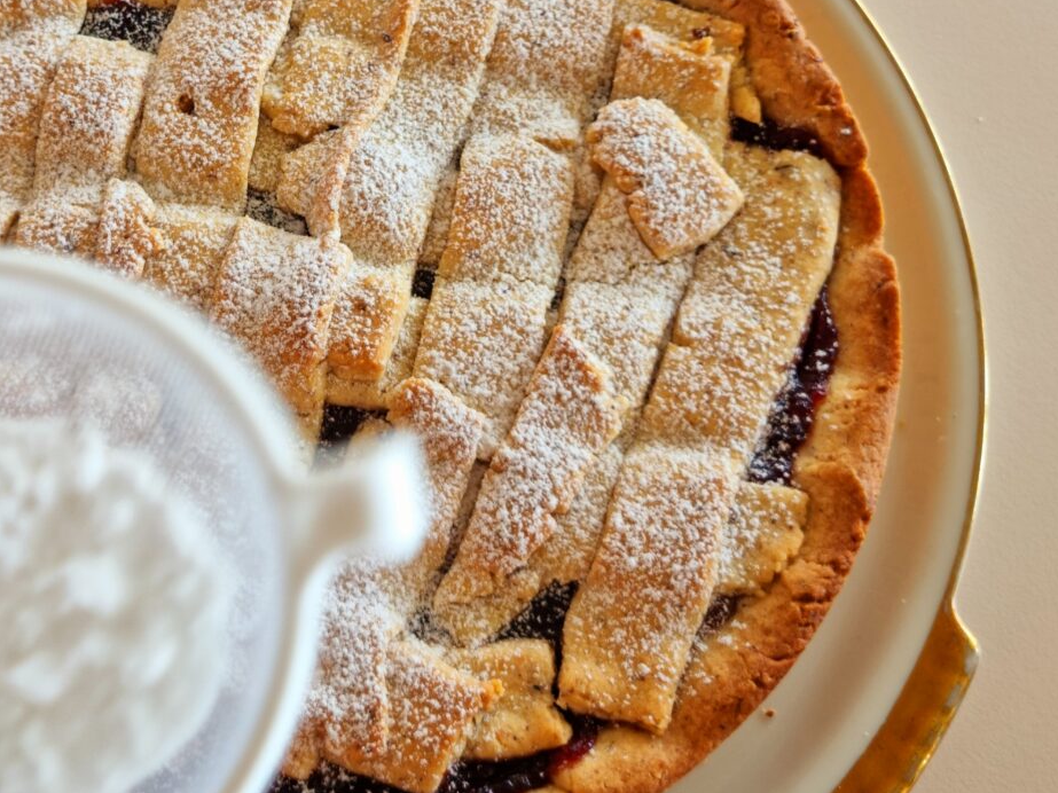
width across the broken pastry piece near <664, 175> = 2 cm
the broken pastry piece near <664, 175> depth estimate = 42 cm
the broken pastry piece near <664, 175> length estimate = 4 cm
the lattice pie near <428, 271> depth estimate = 42 cm
